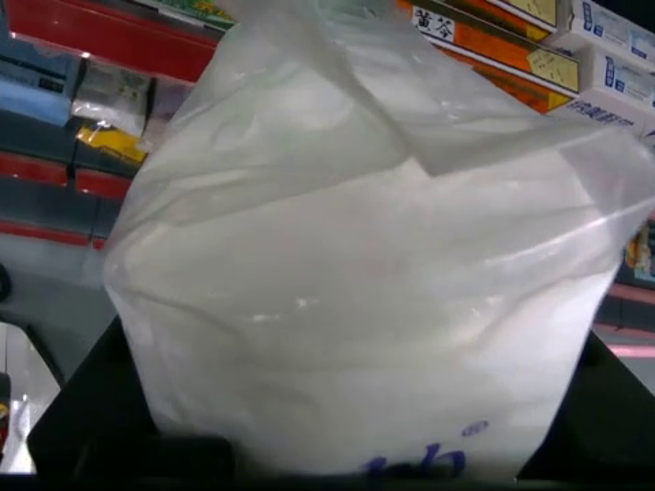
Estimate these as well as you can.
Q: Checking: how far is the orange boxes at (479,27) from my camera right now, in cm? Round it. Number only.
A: 36
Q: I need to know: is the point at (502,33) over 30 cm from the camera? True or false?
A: true
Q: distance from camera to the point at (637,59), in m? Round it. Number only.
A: 0.42
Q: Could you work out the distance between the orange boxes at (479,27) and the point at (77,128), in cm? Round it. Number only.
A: 57
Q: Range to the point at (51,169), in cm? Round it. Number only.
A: 64
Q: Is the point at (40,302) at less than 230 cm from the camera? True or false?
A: true
